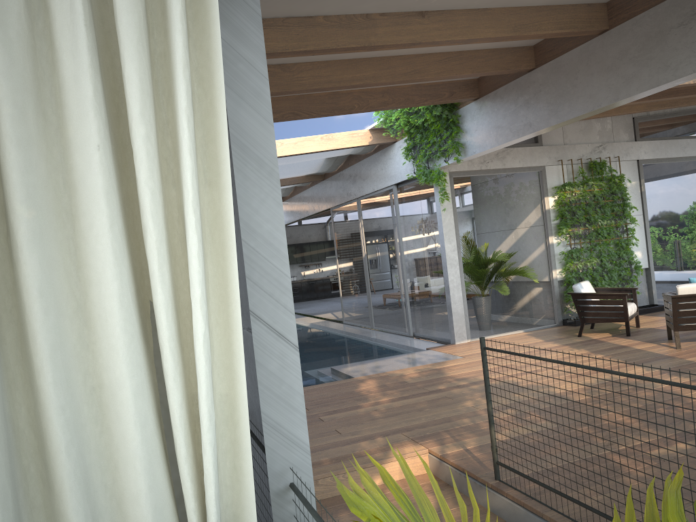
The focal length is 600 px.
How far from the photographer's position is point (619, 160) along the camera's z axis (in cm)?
1032

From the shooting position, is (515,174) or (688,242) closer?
(515,174)

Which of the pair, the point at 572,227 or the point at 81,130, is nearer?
the point at 81,130

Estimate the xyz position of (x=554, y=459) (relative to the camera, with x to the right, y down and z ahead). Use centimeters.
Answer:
(140, 134, 406)

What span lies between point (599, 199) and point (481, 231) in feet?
7.20

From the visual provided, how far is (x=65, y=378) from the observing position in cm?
148

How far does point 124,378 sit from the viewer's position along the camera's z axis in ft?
5.00

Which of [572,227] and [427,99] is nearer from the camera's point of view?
[427,99]

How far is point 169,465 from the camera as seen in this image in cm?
170

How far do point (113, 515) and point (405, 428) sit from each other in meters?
3.83

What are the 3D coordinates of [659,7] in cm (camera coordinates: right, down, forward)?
(271, -220, 523)

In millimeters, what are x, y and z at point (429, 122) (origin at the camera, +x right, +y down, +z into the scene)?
(1147, -1937, 8439)

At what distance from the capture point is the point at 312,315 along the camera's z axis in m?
17.0

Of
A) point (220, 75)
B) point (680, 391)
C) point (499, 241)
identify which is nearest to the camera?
point (220, 75)

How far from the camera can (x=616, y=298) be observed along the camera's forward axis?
8360mm

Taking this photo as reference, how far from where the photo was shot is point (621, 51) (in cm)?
567

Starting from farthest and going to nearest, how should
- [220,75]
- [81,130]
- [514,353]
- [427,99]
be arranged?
[427,99]
[514,353]
[220,75]
[81,130]

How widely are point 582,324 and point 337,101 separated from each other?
470cm

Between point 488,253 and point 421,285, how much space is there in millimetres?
1351

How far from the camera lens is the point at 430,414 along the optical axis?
217 inches

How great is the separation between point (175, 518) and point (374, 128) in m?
9.15

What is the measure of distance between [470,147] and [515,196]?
6.20ft

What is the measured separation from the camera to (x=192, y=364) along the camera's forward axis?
1694 millimetres
